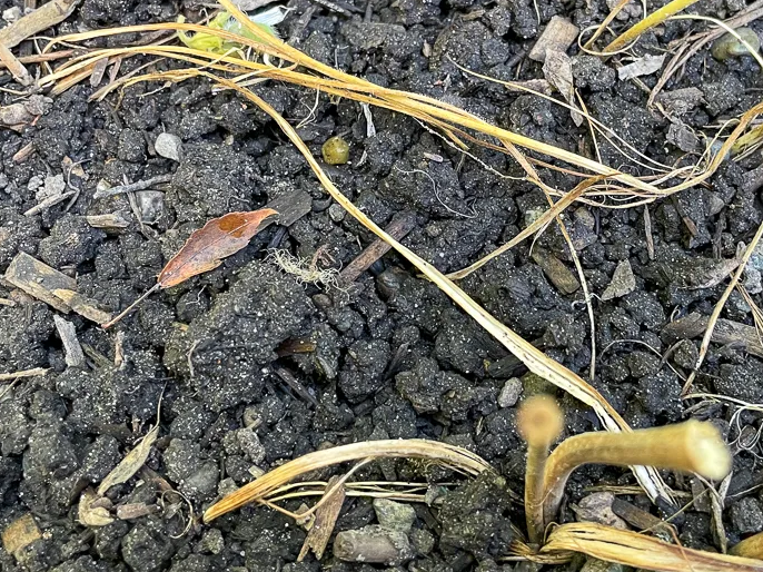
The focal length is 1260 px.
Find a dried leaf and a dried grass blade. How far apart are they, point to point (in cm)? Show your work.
Dried leaf: pixel (212, 245), depth: about 36.5 cm
Dried grass blade: pixel (685, 558), depth: about 31.8 cm
Offset across the image: about 15.1 cm
Depth offset = 36.5 - 31.8 = 4.7 cm
Total distance = sqrt(offset across the image^2 + depth offset^2) = sqrt(15.1^2 + 4.7^2) = 15.8 cm
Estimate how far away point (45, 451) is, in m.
0.341
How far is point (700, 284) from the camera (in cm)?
36.8
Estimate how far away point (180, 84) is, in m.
0.399
